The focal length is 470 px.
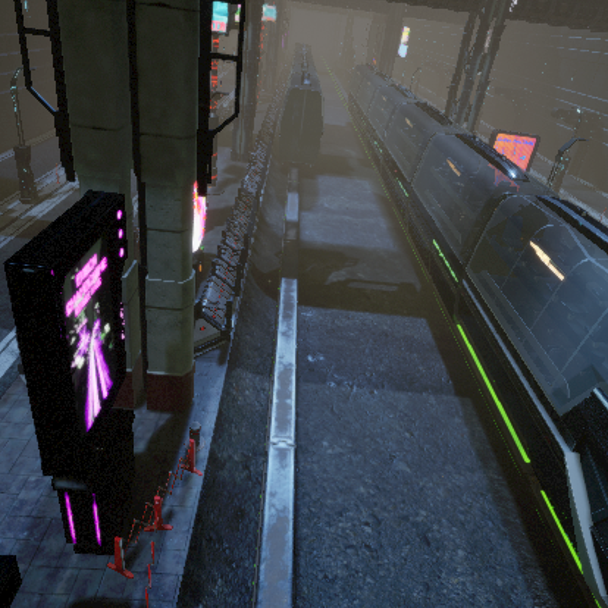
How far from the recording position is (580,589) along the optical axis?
10.3 m

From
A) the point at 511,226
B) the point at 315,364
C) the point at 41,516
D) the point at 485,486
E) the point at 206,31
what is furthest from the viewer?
the point at 315,364

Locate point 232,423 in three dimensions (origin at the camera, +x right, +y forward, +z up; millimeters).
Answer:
(-1810, 12285, -2960)

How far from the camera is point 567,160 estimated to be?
31165 millimetres

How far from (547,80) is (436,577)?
1845 inches

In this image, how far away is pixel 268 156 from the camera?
27922mm

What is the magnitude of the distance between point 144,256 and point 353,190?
22923mm

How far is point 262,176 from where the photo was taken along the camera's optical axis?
82.0 feet

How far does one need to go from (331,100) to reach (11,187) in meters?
49.9

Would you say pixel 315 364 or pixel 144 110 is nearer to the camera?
pixel 144 110

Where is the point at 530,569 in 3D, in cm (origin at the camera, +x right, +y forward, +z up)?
(485, 1068, -559)

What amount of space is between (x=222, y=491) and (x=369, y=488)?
355cm

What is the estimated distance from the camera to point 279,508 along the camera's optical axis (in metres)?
10.3

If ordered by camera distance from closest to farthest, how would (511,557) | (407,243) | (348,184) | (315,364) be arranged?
(511,557) < (315,364) < (407,243) < (348,184)

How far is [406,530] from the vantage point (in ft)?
36.2

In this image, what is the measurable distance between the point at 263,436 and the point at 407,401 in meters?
4.59

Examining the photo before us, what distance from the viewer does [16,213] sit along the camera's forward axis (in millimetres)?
19269

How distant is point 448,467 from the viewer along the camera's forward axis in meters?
12.6

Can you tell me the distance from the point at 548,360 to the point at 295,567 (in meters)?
6.98

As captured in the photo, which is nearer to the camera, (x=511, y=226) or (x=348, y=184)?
(x=511, y=226)

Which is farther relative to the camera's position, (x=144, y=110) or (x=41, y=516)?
(x=41, y=516)

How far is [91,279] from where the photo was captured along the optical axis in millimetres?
6371

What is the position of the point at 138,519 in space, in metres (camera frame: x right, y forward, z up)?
(-3.12, 9.31, -3.99)
